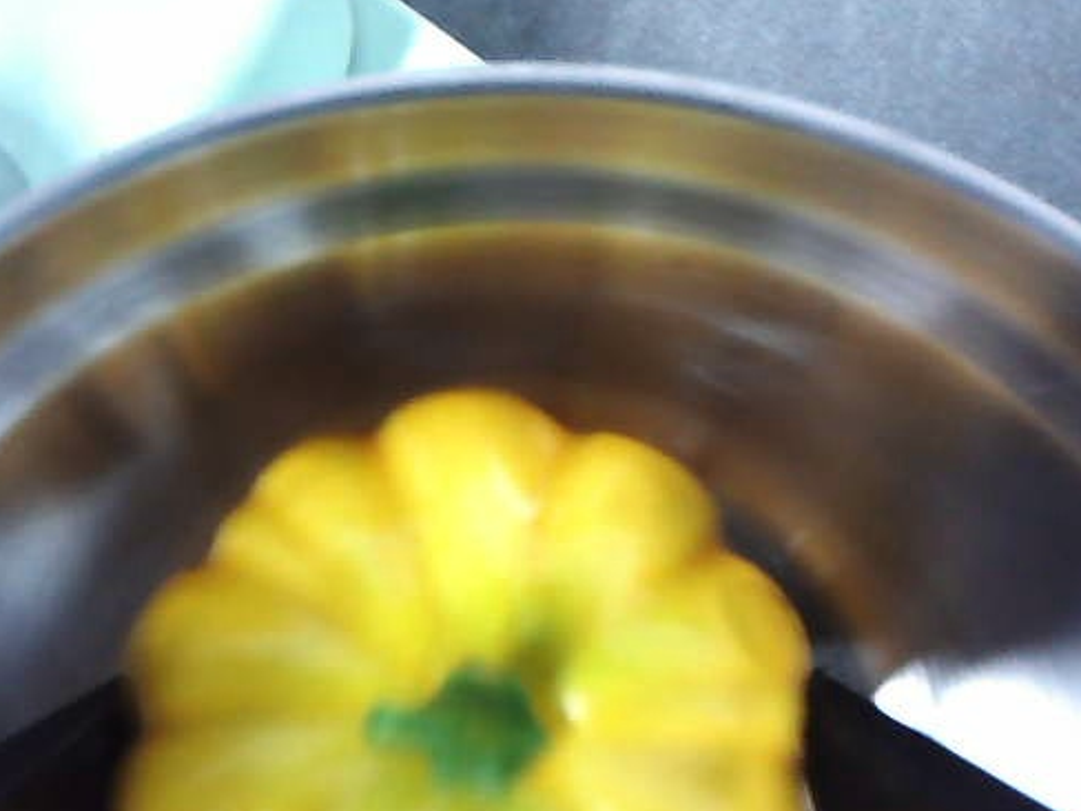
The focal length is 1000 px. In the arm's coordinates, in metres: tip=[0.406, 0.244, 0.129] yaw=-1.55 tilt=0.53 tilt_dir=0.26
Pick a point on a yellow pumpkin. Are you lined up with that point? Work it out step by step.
Yellow pumpkin: at (472, 705)
Going straight down, the gripper lands at: (475, 708)
Gap right in the picture ≈ 0.003 m
Gap up in the picture ≈ 0.004 m
Picture right, in the arm's axes = (cos(yaw), sin(yaw)) = (cos(-1.55), sin(-1.55)) = (0.021, -1.000)
Picture up, in the arm's axes = (-sin(yaw), cos(yaw)) = (1.000, 0.021)
Move = gap right · picture right + gap up · picture up = 0.003 · (0.021, -1.000) + 0.004 · (1.000, 0.021) = (0.004, -0.003) m
Goal = tip + move = (0.406, 0.244) + (0.004, -0.003) = (0.410, 0.241) m
Distance to move = √(0.004² + (-0.003)²) = 0.005 m
Lined up (within 0.02 m)? 0.005 < 0.02, so yes
